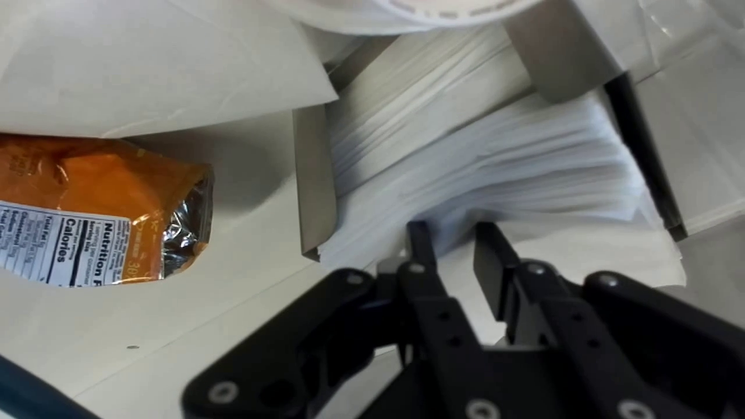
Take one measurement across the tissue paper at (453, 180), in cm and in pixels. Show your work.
Actual size ~ 10.9 cm
Edge pixels: (343, 197), (631, 155)
Size in pixels = sqrt((631 - 343)**2 + (197 - 155)**2) = 291 px
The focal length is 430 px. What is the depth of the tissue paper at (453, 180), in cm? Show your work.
Depth = focal length * actual size / size in pixels = 430 * 10.9 / 291 = 16.1 cm
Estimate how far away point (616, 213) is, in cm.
14.6
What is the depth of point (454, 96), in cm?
17.6
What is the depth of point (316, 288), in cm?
11.5
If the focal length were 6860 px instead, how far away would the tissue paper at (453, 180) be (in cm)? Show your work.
Depth = focal length * actual size / size in pixels = 6860 * 10.9 / 291 = 257.0 cm
